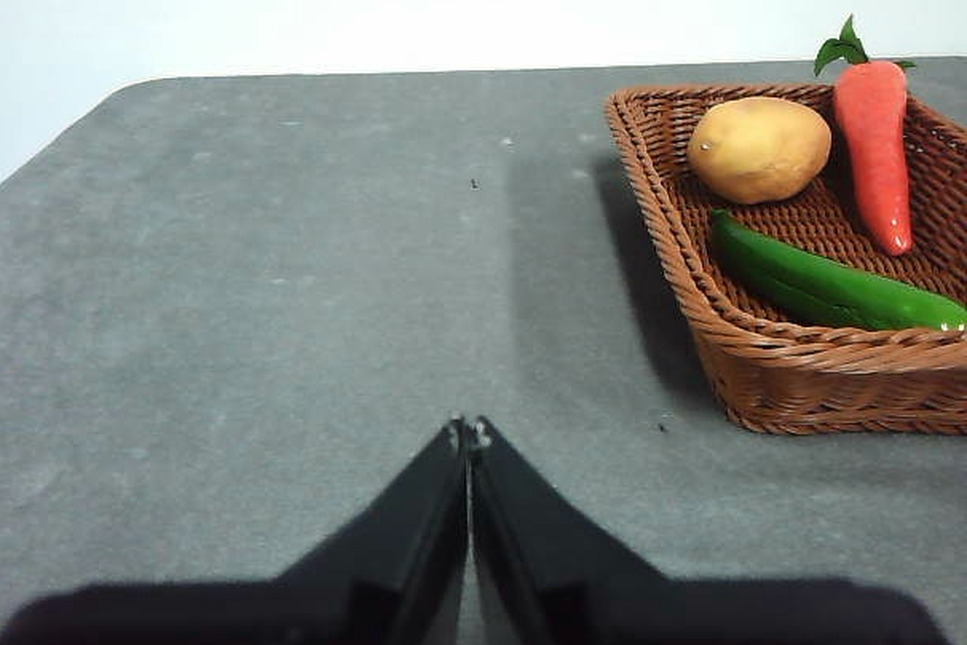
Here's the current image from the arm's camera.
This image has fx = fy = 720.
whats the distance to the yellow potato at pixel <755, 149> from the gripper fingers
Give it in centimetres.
34
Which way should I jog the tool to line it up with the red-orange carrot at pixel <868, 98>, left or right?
right
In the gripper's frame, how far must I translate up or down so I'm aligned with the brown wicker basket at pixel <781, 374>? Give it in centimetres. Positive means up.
-4
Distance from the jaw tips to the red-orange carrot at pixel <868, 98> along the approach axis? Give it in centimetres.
34
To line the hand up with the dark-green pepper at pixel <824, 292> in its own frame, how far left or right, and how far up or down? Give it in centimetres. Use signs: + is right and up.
[16, -4]
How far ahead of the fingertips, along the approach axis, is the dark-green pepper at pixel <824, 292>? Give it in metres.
0.20
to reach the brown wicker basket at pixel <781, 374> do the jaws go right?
yes
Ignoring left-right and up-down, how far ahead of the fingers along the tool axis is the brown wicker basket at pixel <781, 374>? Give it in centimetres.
12
